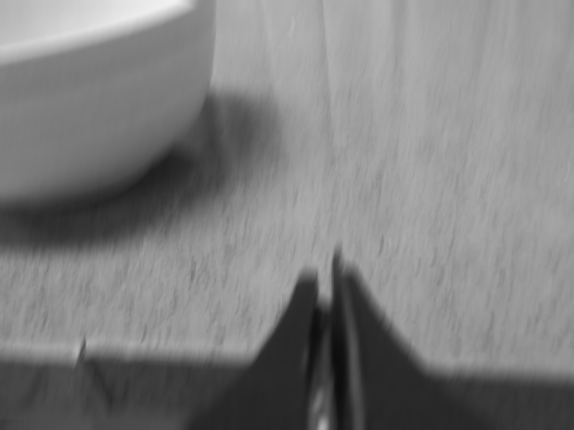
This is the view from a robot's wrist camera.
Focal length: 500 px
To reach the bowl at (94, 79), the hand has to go left.
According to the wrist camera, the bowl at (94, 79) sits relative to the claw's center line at 3cm up.
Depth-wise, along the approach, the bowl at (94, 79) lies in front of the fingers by 11cm.
